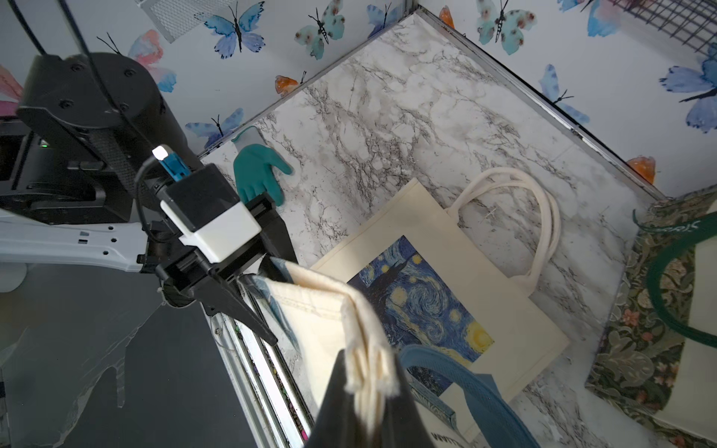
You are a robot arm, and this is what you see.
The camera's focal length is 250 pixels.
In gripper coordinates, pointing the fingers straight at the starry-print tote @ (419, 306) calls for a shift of 10.4 cm right and 24.2 cm down.
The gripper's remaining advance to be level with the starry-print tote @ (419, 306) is 28.2 cm.
